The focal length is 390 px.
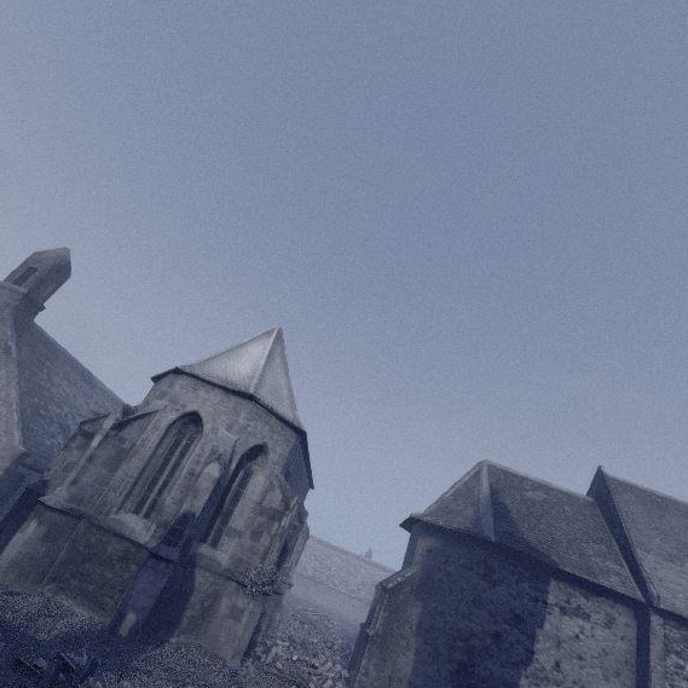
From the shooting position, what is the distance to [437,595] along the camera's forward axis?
51.6 feet

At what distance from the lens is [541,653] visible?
13881mm

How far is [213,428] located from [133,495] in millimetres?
3041

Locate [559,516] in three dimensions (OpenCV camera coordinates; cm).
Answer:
(1029, 837, 1807)

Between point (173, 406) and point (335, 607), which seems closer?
point (173, 406)

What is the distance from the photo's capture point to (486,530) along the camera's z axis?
15.9m

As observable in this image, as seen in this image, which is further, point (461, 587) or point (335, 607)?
point (335, 607)

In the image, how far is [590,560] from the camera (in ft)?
52.0

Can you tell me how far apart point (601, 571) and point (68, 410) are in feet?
88.0

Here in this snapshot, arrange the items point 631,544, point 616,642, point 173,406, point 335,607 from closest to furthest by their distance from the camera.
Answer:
point 173,406, point 616,642, point 631,544, point 335,607

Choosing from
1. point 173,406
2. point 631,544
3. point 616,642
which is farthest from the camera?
point 631,544

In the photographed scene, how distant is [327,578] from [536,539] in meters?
52.9

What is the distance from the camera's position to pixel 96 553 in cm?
1068

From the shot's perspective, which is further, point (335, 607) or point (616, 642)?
point (335, 607)

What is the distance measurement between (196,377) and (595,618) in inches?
701

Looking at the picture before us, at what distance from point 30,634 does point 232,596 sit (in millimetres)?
5354

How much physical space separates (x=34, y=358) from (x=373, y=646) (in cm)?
2105

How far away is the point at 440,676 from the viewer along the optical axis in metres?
13.9

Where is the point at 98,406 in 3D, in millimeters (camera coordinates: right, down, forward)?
(-16131, 4286, 25318)

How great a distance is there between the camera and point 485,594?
1484 centimetres

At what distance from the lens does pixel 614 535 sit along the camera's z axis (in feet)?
58.0

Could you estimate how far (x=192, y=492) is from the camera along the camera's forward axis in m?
10.9

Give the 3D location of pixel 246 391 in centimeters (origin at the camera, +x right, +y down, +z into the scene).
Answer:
(-341, 172, 1342)
